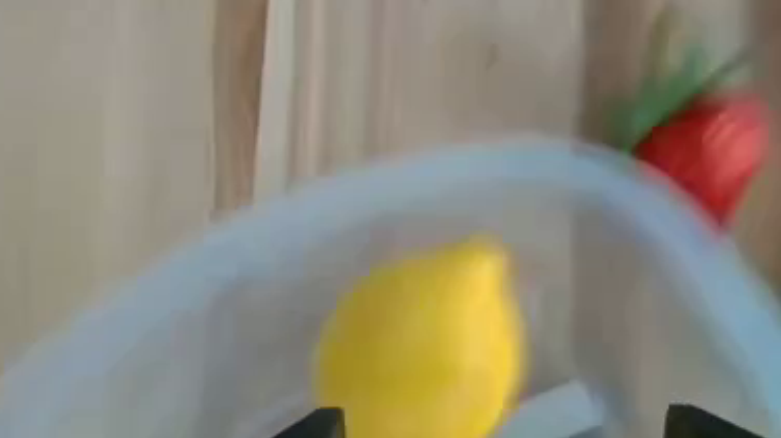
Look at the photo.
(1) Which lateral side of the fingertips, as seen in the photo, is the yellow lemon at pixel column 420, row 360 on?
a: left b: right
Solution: a
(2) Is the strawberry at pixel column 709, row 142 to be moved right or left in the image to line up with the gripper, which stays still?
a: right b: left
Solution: b
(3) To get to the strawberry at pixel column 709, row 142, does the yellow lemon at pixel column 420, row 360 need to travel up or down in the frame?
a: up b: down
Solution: a
